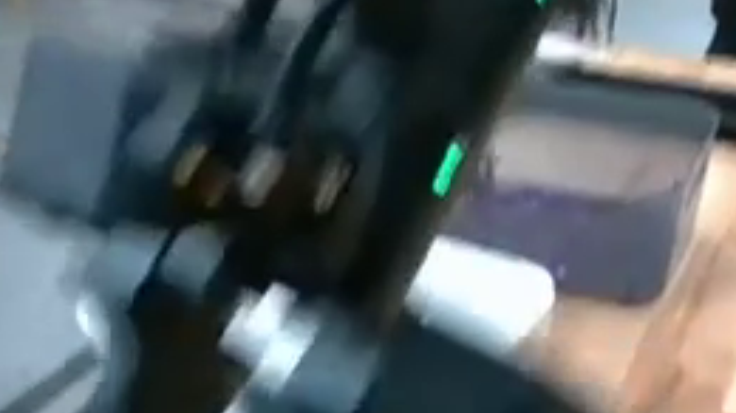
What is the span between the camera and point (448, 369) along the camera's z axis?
18.9cm

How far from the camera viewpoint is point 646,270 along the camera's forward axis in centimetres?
52.4

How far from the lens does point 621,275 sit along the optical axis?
1.736 ft

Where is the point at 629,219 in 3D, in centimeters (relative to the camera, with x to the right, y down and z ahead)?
(15.0, 0.7, 51.0)

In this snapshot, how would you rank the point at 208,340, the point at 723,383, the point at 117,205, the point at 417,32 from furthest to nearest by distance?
the point at 723,383
the point at 208,340
the point at 417,32
the point at 117,205

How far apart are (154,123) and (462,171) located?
0.280 ft

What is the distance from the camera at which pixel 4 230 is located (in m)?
2.507

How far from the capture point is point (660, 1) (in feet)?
11.170

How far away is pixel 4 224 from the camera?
2538 mm

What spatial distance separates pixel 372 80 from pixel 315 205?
3.5cm

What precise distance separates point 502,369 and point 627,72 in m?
0.693

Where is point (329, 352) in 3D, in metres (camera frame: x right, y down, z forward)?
(-0.008, 0.034, 0.213)

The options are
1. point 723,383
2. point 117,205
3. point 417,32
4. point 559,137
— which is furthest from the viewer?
point 559,137

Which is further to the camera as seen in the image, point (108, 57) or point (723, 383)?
point (723, 383)

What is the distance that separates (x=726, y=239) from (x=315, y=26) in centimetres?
44.7

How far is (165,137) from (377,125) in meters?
0.058

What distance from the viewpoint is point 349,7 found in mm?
229

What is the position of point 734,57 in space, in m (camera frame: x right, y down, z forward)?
(1.119, -0.459, 2.719)

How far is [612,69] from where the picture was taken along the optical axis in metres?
0.834

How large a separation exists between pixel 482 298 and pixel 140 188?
264 millimetres

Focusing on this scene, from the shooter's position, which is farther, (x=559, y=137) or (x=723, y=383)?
(x=559, y=137)

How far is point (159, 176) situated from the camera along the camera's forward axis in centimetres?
18.6
